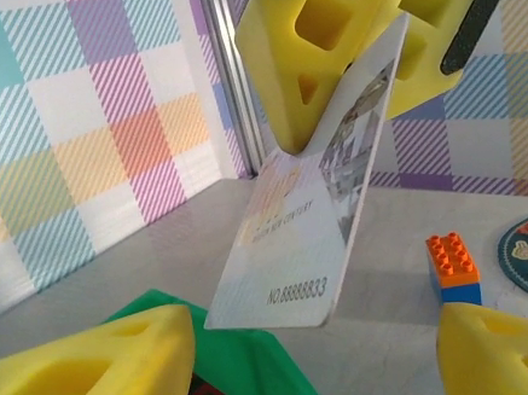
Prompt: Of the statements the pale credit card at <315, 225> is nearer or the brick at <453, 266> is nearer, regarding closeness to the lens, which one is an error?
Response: the brick is nearer

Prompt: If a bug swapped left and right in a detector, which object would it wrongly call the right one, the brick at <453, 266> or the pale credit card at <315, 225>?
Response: the pale credit card

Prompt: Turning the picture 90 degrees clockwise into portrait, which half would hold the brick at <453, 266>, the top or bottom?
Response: bottom

